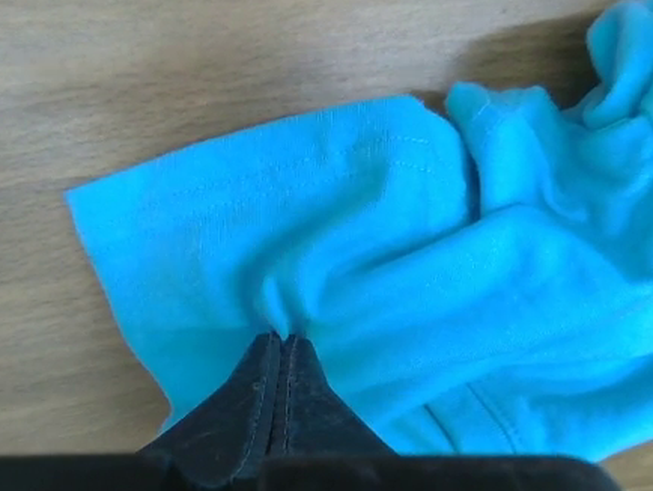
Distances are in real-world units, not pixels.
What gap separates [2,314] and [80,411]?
3.7cm

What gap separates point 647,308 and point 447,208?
0.205ft

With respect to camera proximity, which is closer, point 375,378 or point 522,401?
point 375,378

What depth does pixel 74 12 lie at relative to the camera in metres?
0.152

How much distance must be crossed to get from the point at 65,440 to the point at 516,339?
137 mm

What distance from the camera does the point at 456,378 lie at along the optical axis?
161mm

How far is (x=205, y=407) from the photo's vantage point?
94 mm

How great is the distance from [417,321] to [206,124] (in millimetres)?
80

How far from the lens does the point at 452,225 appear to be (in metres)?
0.165

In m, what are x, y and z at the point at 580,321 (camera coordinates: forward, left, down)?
(0.160, -0.068, 0.021)

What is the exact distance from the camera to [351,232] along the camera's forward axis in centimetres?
15.9

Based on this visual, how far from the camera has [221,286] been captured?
162mm

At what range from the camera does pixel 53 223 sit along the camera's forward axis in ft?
0.528

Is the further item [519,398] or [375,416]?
[519,398]

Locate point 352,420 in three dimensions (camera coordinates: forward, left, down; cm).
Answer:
(9.0, -0.4, 2.7)

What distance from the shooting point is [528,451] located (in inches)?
6.90

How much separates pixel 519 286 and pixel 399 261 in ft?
0.109

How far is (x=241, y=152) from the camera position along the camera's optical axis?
163 mm

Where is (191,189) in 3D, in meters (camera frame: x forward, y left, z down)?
(0.162, 0.037, -0.015)

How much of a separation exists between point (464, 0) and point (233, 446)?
0.492 ft
